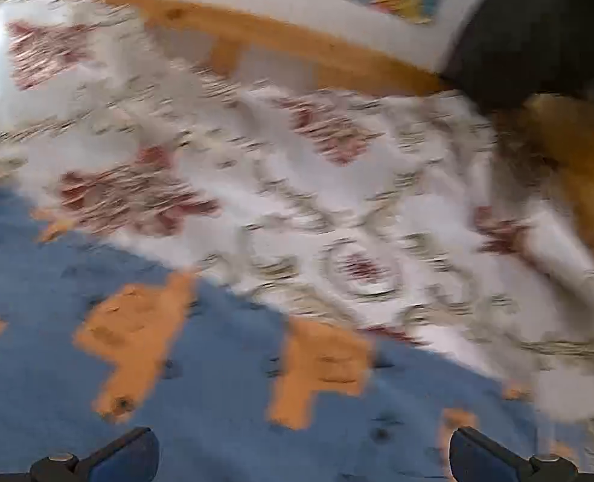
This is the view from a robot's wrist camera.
The camera's distance to the bedspread located at column 419, row 244 comes out to 413 mm.
Looking at the spot at column 55, row 110 and the spot at column 248, row 397, the camera sits closer to the spot at column 248, row 397.
Weighing the spot at column 579, row 142 against the pants located at column 57, row 317 for camera distance, the nearer is the pants located at column 57, row 317.
The nearer to the camera, of the spot at column 497, row 37 and the spot at column 465, row 451, is the spot at column 465, row 451.
The camera sees the spot at column 128, row 277 at a depth of 236 mm.
